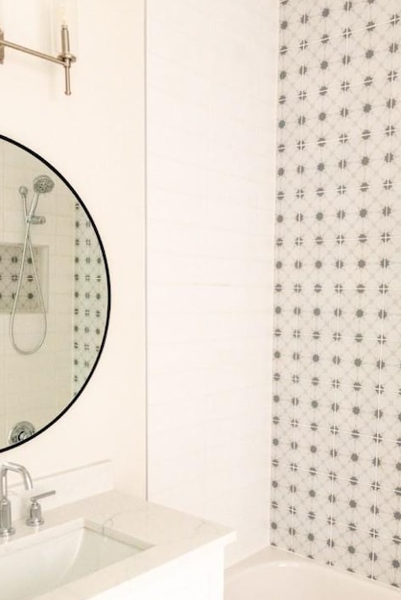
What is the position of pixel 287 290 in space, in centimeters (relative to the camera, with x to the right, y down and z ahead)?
(37, -4, 274)

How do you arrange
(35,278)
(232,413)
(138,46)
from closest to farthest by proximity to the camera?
(35,278) → (138,46) → (232,413)

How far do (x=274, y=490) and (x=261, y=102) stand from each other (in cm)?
164

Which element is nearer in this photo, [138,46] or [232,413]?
[138,46]

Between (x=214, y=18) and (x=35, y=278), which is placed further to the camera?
(x=214, y=18)

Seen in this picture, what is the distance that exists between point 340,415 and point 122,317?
1.01m

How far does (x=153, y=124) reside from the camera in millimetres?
2209

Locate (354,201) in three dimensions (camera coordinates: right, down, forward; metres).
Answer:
(0.60, -0.38, 2.51)

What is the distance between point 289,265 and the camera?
2734mm

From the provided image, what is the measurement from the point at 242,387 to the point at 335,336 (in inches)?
16.9

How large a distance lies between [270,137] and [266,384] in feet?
3.41

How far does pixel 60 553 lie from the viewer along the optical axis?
168 centimetres

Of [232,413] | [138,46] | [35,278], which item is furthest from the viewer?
[232,413]

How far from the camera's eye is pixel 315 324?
264cm

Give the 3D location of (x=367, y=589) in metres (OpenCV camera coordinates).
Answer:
(0.65, 1.13, 2.40)

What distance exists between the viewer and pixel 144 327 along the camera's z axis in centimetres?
218

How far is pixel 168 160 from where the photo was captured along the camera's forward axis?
2.27m

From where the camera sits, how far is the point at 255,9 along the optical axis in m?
2.66

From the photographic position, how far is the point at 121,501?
1.92 metres

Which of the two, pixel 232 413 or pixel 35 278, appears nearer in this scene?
pixel 35 278

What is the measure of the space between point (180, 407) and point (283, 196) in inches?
40.5

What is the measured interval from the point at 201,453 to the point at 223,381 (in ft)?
0.96

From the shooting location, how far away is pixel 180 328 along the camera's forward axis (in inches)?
91.2
